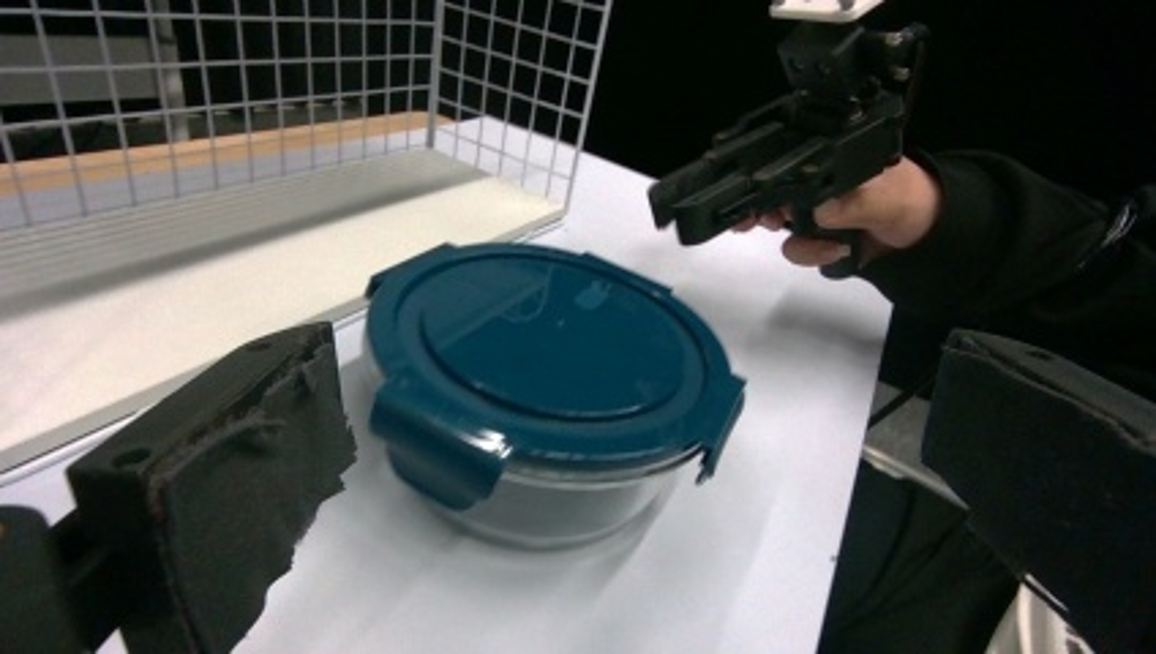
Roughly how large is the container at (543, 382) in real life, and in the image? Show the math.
Actual span ~ 13.5 cm
Opposite edges: (377, 395), (742, 395)
Span in the image = 742 - 377 = 365 px
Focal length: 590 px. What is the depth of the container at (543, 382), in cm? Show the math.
Distance = focal length * actual span / span in the image = 590 * 13.5 / 365 = 21.8 cm
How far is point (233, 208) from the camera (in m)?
0.38
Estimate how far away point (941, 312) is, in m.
0.40
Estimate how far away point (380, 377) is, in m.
0.20
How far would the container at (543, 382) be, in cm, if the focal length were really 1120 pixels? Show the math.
Distance = focal length * actual span / span in the image = 1120 * 13.5 / 365 = 41.4 cm
